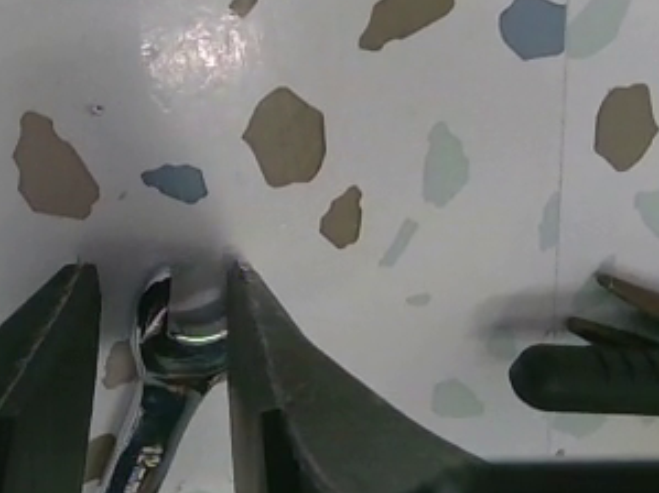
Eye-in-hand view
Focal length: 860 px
Prompt: What's the z-distance of the spot at pixel (485, 9) from the camera?
Response: 0.153 meters

Prompt: What's the z-distance of the spot at pixel (188, 260) from the camera?
Response: 0.155 meters

Prompt: What's the z-distance of the spot at pixel (358, 104) from the camera?
Response: 0.152 meters

